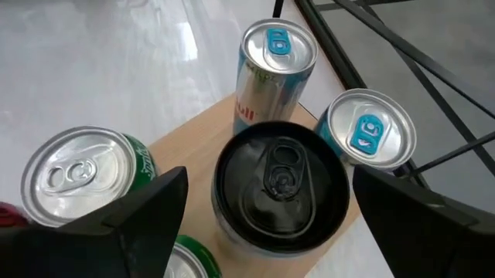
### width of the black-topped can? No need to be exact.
6 centimetres

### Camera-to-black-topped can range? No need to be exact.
10 centimetres

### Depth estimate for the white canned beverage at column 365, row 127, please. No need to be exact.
15 centimetres

